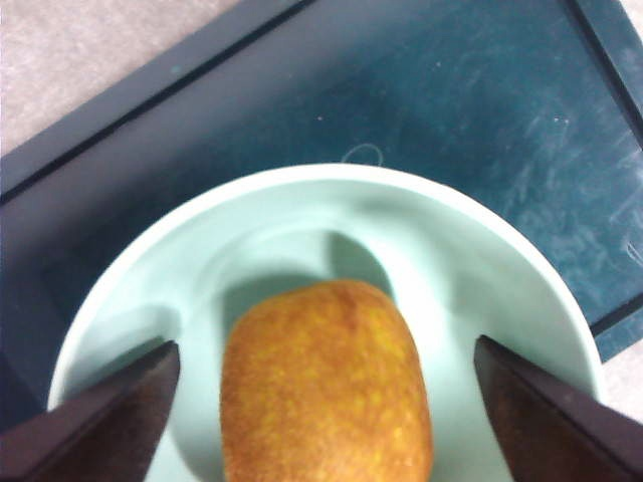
end effector tip to the golden fruit at [328, 387] distance ... 1.5 centimeters
